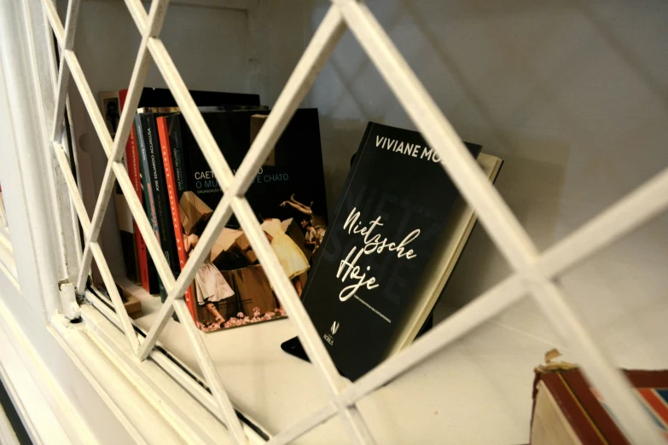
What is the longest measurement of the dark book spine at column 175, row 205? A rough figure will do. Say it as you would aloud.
twenty-two centimetres
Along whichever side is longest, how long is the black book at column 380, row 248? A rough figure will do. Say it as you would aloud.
twenty-two centimetres
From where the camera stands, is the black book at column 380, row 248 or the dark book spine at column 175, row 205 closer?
the black book
